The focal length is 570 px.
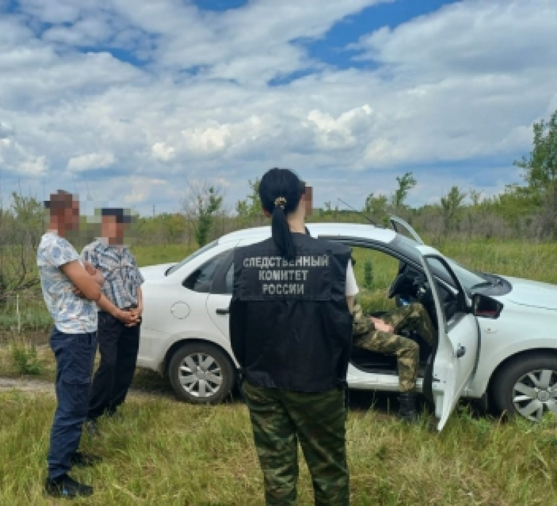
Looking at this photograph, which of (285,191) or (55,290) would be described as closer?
(285,191)

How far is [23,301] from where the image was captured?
8922mm

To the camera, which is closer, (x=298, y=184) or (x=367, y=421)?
(x=298, y=184)

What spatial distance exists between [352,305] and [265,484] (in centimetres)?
90

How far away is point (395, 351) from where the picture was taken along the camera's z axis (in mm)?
4301

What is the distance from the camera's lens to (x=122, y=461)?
12.3ft

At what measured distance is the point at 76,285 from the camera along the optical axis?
327 cm

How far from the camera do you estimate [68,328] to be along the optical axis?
10.9 feet

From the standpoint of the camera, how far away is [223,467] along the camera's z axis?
11.7ft

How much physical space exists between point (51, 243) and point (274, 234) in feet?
5.22

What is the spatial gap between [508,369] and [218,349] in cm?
234

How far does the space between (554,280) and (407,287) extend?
6872 mm

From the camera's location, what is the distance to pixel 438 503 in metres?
3.09

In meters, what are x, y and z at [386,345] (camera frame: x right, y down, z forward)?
(0.82, 0.70, 4.32)

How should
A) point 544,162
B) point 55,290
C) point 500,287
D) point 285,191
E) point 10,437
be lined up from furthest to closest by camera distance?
point 544,162
point 500,287
point 10,437
point 55,290
point 285,191

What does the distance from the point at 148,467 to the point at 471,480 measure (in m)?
1.98

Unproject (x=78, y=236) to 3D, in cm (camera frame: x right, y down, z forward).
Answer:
(-122, -10, 349)

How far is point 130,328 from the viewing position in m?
4.26

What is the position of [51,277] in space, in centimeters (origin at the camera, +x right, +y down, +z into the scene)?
(-131, 14, 329)

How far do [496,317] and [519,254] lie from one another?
38.4ft

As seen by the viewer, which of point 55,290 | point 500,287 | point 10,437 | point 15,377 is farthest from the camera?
point 15,377

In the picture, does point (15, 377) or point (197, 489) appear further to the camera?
point (15, 377)

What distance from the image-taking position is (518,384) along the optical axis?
4309 millimetres
